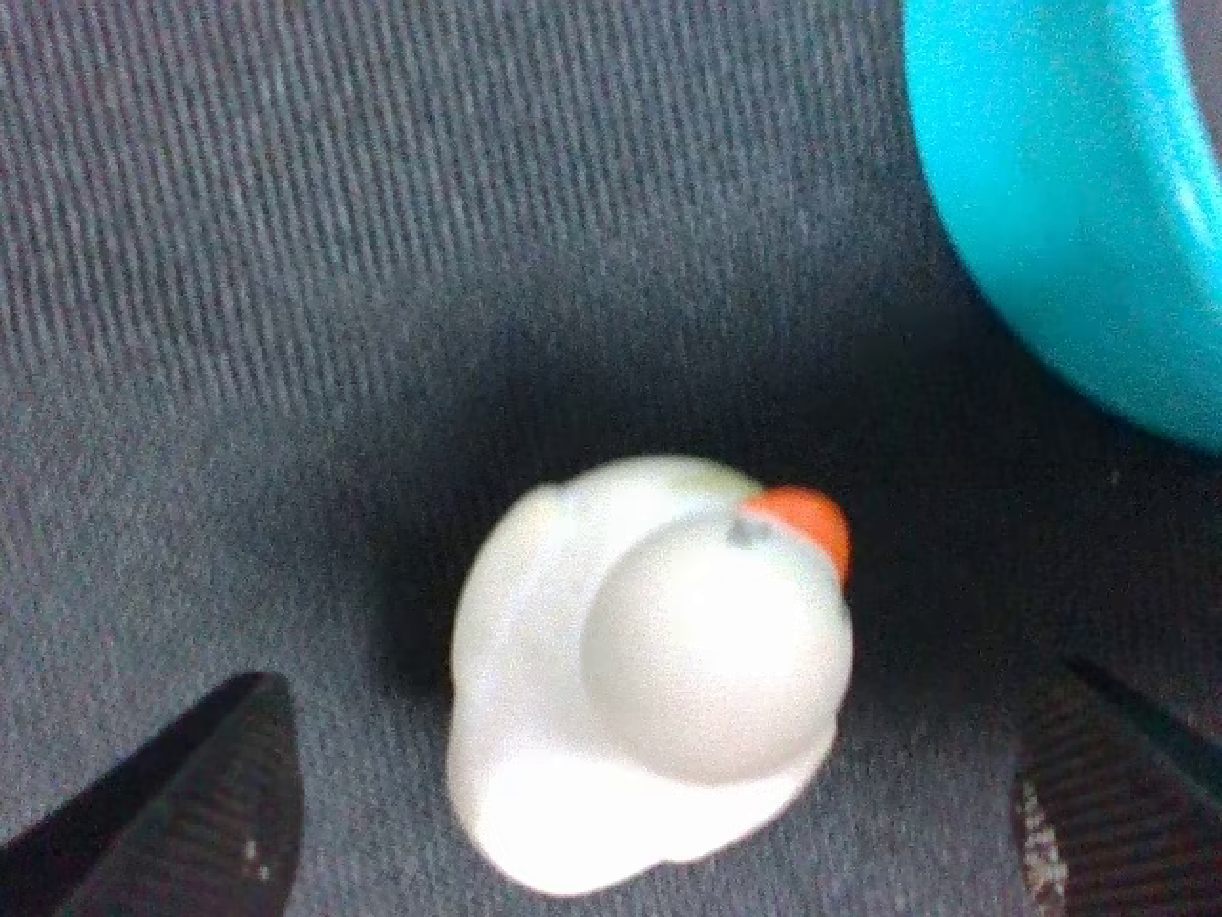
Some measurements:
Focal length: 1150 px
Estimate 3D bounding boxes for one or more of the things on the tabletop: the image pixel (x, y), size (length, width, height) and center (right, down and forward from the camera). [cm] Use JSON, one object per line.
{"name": "white rubber duck", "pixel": [652, 656], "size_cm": [4.5, 3.9, 3.5], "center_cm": [0.3, 2.3, 12.7]}

